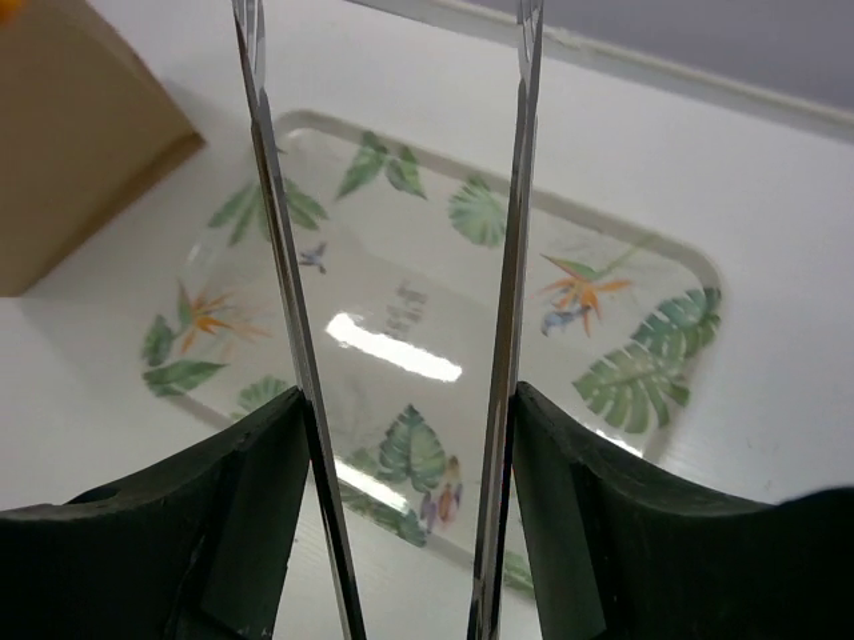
Straight-line range from the fingertips to the tray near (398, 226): 35 centimeters.
